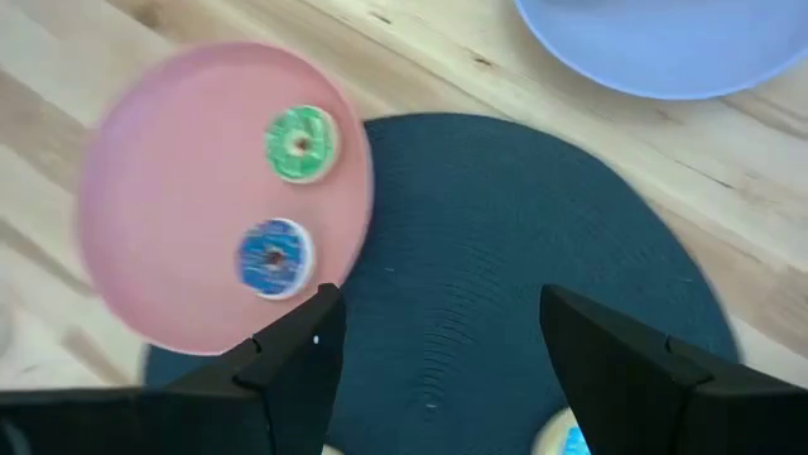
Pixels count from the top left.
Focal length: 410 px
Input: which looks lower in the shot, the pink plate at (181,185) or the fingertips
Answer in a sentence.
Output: In the shot, the fingertips appear lower than the pink plate at (181,185).
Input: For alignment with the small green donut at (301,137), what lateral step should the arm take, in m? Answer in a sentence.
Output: It comes to 0.075m to the left.
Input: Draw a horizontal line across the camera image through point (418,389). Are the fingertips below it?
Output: No.
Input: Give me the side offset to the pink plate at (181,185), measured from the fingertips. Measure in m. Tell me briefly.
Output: Approximately 0.164m to the left.
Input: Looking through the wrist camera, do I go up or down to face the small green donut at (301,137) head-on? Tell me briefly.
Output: Direction: up.
